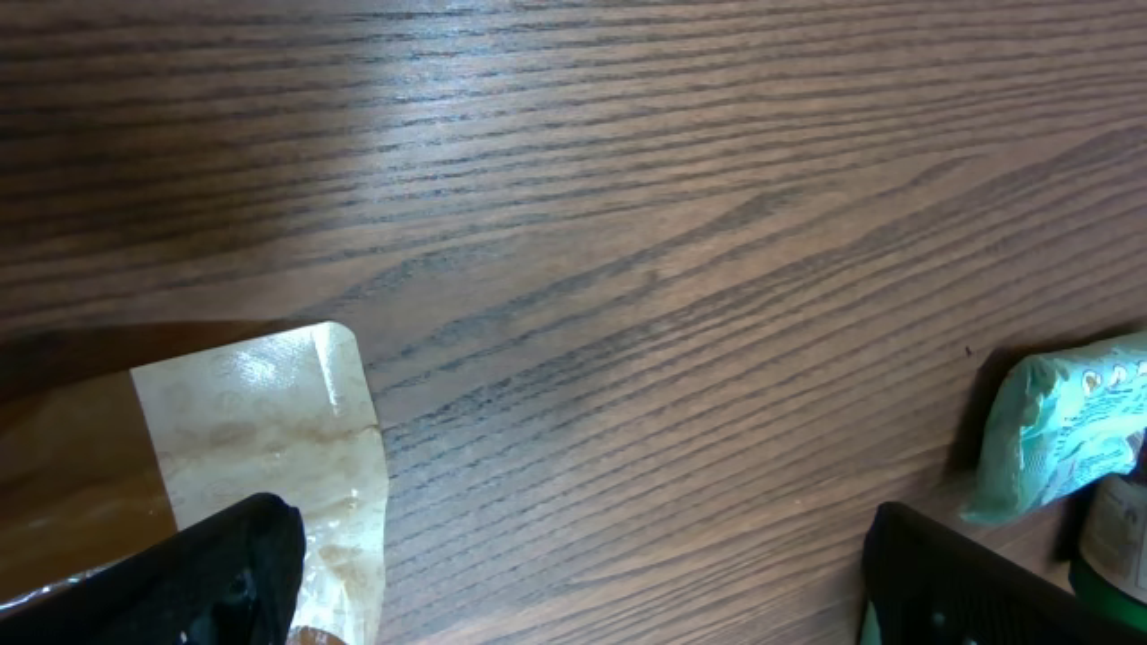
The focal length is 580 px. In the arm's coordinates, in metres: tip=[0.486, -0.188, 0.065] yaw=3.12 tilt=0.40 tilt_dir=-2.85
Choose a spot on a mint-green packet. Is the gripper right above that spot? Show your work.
Mint-green packet: at (1069, 409)
Going straight down, the gripper lands at: (474, 369)
Error right in the picture ≈ 0.228 m
Error up in the picture ≈ -0.041 m
Picture right, in the arm's axes = (cos(yaw), sin(yaw)) = (cos(3.12), sin(3.12)) = (-1.000, 0.022)
Picture up, in the arm's axes = (-sin(yaw), cos(yaw)) = (-0.022, -1.000)
Move = error right · picture right + error up · picture up = 0.228 · (-1.000, 0.022) + (-0.041) · (-0.022, -1.000) = (-0.227, 0.046) m
Goal = tip + move = (0.486, -0.188) + (-0.227, 0.046) = (0.259, -0.142) m
Distance to move = √((-0.227)² + 0.046²) = 0.232 m
Lined up (within 0.02 m)? 0.232 ≥ 0.02, so no
